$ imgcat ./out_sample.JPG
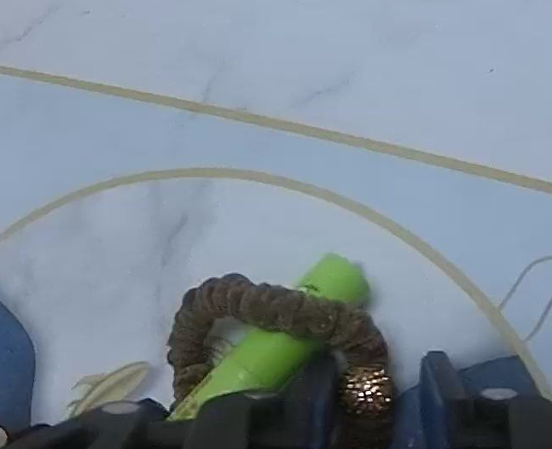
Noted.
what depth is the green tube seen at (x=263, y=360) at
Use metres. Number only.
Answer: 0.159
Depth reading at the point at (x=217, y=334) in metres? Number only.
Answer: 0.177
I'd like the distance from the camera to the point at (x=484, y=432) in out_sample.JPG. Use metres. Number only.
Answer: 0.093
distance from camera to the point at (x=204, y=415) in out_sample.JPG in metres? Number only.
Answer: 0.090
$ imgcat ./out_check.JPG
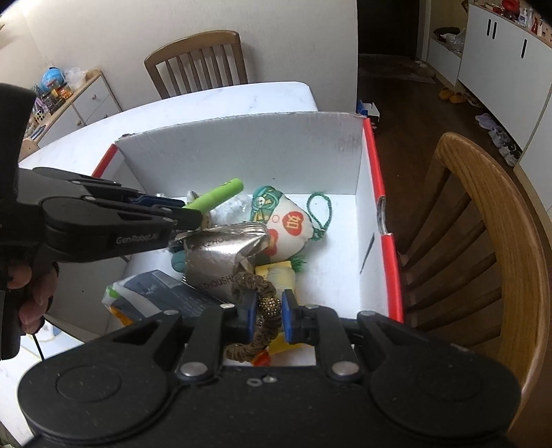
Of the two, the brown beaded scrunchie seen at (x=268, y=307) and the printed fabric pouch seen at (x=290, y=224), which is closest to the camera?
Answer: brown beaded scrunchie
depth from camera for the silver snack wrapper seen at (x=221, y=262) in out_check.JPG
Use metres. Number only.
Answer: 0.206
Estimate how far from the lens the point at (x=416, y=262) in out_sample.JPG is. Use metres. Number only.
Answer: 0.184
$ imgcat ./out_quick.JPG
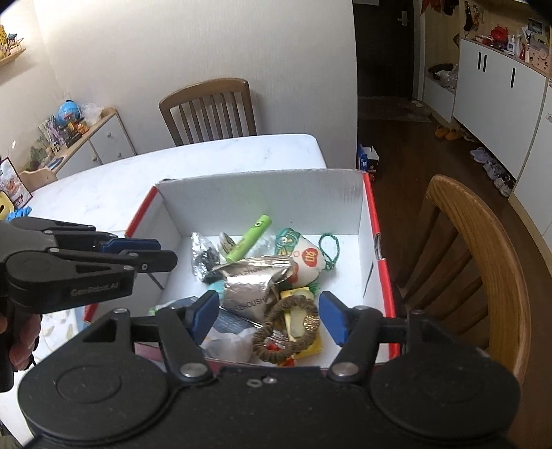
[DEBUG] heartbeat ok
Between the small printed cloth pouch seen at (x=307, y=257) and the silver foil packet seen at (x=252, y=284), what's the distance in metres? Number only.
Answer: 0.070
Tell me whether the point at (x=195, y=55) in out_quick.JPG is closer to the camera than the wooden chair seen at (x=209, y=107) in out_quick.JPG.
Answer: yep
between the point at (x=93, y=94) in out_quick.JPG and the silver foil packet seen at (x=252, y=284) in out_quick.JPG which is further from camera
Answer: point at (x=93, y=94) in out_quick.JPG
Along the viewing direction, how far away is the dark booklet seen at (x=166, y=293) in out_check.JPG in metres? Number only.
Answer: 0.219
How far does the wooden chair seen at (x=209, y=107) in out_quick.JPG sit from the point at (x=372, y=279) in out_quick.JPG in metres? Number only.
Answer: 1.212
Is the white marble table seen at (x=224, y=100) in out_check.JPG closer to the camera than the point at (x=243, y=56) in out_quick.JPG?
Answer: yep
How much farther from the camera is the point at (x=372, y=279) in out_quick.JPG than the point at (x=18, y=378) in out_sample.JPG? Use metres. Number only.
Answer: 0.033
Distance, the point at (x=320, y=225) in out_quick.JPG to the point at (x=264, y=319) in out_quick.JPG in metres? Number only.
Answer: 0.152
